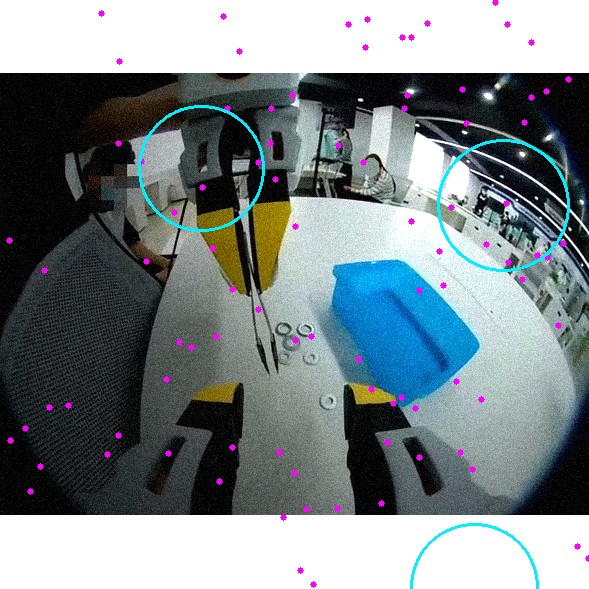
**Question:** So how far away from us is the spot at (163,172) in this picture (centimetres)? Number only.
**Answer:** 280.2

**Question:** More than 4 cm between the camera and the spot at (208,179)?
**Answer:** yes

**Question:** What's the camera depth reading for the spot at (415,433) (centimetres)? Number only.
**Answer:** 5.0

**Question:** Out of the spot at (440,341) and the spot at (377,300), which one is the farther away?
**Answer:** spot at (377,300)

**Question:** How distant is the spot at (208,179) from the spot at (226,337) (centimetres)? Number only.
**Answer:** 15.9

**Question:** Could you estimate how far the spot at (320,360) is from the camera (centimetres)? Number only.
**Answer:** 18.7

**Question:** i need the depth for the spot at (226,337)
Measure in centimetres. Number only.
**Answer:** 19.9

